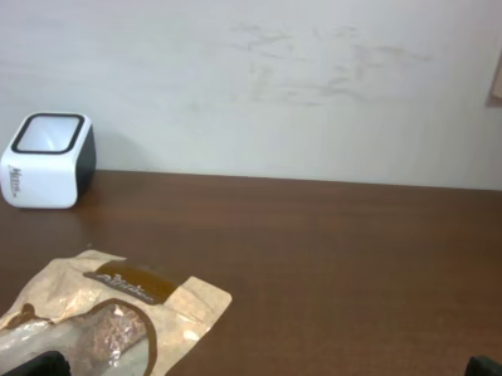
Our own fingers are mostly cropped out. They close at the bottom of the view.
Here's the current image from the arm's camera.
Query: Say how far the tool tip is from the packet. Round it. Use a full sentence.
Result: From the fingertips, the distance to the packet comes to 10 in.
